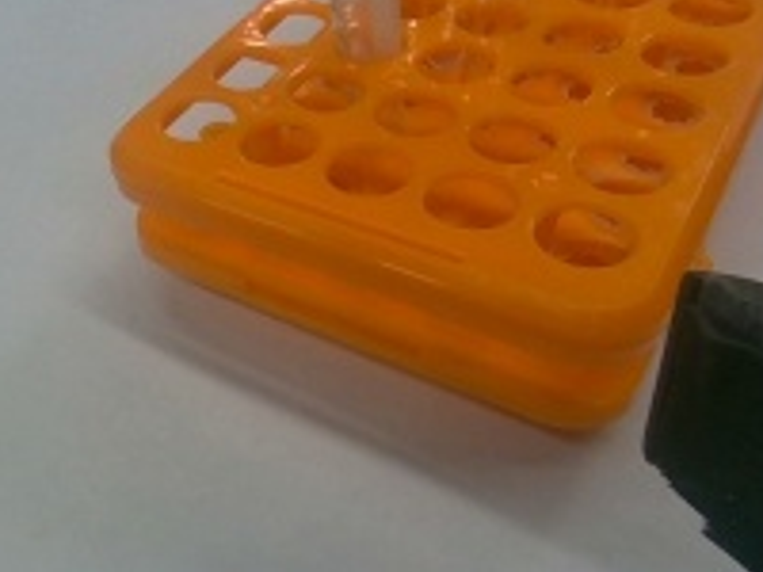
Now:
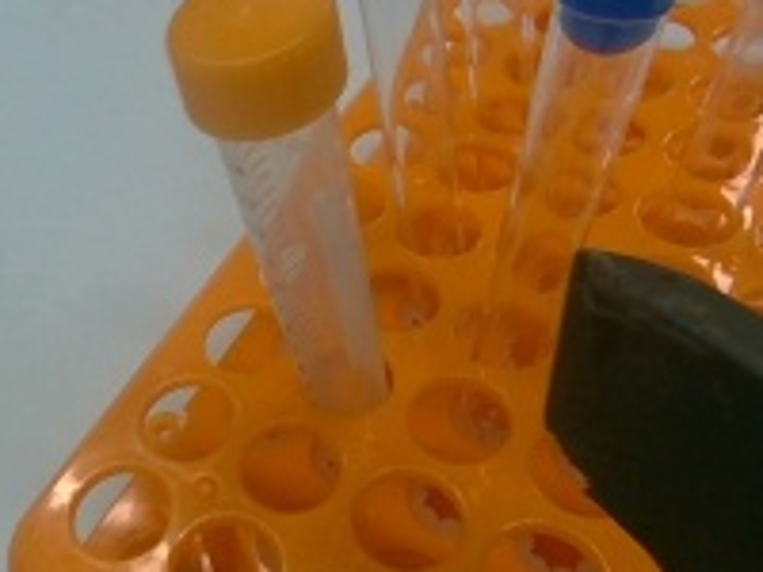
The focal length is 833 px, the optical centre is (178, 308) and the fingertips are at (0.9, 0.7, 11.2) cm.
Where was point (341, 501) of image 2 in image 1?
[368, 103]
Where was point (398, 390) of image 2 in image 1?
[410, 48]
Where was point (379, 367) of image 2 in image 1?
[397, 37]
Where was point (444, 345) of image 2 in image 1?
[447, 24]
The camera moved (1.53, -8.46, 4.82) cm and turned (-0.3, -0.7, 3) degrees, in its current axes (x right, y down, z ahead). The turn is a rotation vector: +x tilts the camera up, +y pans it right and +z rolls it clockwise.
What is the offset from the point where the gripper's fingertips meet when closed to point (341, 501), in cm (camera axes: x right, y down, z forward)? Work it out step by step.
Match in image 1: (368, 103)
Lens distortion: small
With the camera's turn undone = (368, 103) rotated by (0.3, 0.7, -3) degrees = (368, 88)
Parallax in y = 88 - 501 = -413 px
Pixels from centre = 88 - 308 = -220 px
Depth = (focal length × move down - pixels from centre × move ahead) / parallax = (833 × (-8.46) - (-220) × 4.82) / (-413) = (-7047.18 - (-1060.4)) / (-413) = -5986.78 / (-413) = 14.5 cm
Right of the camera = (x - centre x) × depth / focal length = (341 - 178) × 14.5 / 833 = 2.8 cm
Down from the camera = (y - centre y) × depth / focal length = (501 - 308) × 14.5 / 833 = 3.4 cm
Offset = (right, down, depth) - fingertips = (2.8, 3.4, 14.5) - (0.9, 0.7, 11.2) = (1.9, 2.7, 3.3) cm
If I closed now, would that point be between the fingertips? no
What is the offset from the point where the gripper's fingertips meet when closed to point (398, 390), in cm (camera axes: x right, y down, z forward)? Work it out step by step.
Match in image 1: (410, 48)
Lens distortion: small
With the camera's turn undone = (410, 48) rotated by (0.3, 0.7, -3) degrees = (407, 30)
Parallax in y = 30 - 390 = -360 px
Pixels from centre = 30 - 308 = -278 px
Depth = (focal length × move down - pixels from centre × move ahead) / parallax = (833 × (-8.46) - (-278) × 4.82) / (-360) = (-7047.18 - (-1339.96)) / (-360) = -5707.22 / (-360) = 15.9 cm
Right of the camera = (x - centre x) × depth / focal length = (398 - 178) × 15.9 / 833 = 4.2 cm
Down from the camera = (y - centre y) × depth / focal length = (390 - 308) × 15.9 / 833 = 1.6 cm
Offset = (right, down, depth) - fingertips = (4.2, 1.6, 15.9) - (0.9, 0.7, 11.2) = (3.3, 0.9, 4.7) cm
If I closed now, would that point be between the fingertips? no
